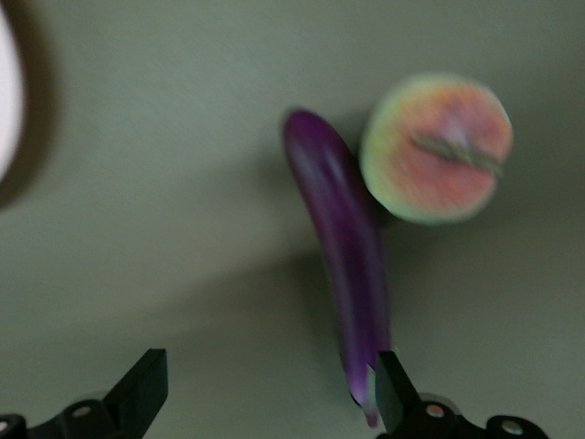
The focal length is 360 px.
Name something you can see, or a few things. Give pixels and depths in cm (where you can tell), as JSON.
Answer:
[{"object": "peach", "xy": [436, 150], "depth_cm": 18.9}, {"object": "pink plate", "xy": [5, 101]}, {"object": "purple eggplant", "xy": [343, 257], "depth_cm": 21.9}]

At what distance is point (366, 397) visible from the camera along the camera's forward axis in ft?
0.85

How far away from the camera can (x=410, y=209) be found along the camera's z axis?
7.97 inches

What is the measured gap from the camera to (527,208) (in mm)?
250

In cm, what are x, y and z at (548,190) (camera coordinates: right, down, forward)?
(17.9, -2.3, 24.7)

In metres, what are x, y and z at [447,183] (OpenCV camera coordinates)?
(0.084, -0.022, 0.194)

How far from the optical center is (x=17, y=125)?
20.2 centimetres

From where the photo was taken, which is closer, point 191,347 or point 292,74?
point 292,74

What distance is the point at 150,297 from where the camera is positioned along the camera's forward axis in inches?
10.17

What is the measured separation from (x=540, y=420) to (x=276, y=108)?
1.111 ft

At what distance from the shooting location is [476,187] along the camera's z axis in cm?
19.4

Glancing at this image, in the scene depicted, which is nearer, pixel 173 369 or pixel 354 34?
pixel 354 34

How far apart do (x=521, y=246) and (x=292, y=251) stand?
168 millimetres

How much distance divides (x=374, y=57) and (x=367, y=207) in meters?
0.09

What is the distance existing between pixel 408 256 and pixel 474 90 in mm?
119

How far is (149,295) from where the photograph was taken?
258mm

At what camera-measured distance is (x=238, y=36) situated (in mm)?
214

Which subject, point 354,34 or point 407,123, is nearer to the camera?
point 407,123
